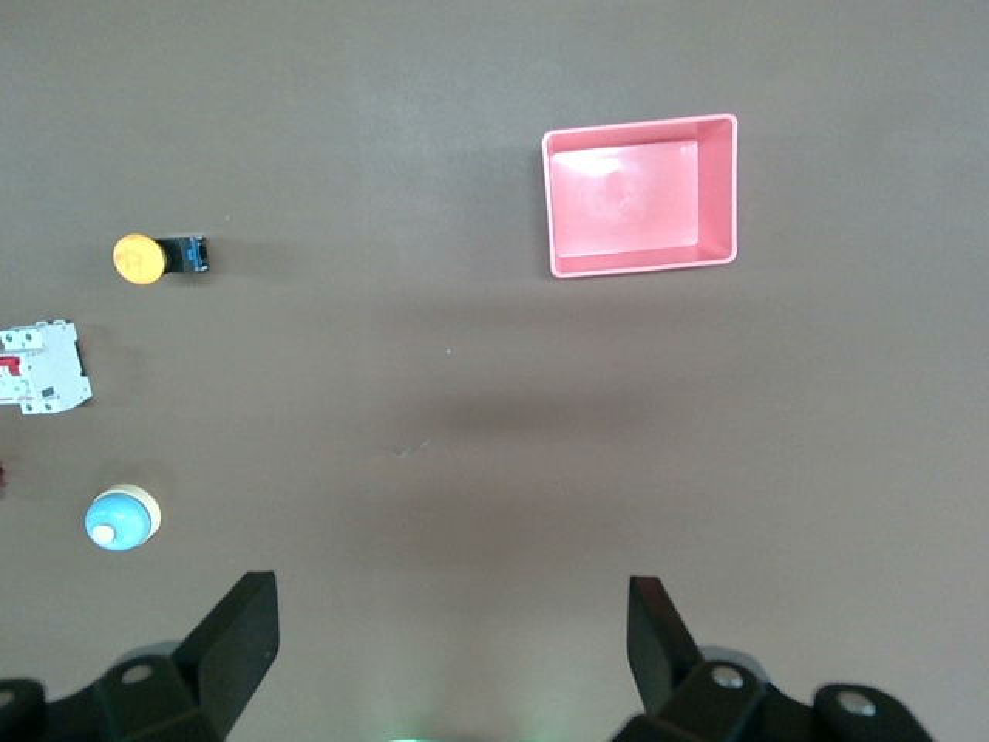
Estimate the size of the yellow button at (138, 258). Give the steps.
Real size ~ 4.0 cm
Edge pixels: (120, 239), (158, 278)
Size in the image = sqrt((158 - 120)**2 + (278 - 239)**2) = 54 px
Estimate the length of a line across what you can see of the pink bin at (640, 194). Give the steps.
Real size ~ 15.2 cm
Edge pixels: (547, 203), (735, 188)
Size in the image = sqrt((735 - 547)**2 + (203 - 188)**2) = 189 px
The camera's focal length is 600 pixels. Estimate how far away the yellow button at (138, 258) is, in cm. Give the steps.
Distance = focal length * real size / size in the image = 600 * 4.0 / 54 = 44.4 cm
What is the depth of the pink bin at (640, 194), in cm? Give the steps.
Distance = focal length * real size / size in the image = 600 * 15.2 / 189 = 48.3 cm
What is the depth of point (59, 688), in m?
0.66
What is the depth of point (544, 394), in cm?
56.4
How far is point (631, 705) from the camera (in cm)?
65.6
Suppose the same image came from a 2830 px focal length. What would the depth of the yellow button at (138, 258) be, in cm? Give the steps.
Distance = focal length * real size / size in the image = 2830 * 4.0 / 54 = 209.6 cm
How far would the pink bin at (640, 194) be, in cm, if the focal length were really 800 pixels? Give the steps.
Distance = focal length * real size / size in the image = 800 * 15.2 / 189 = 64.3 cm
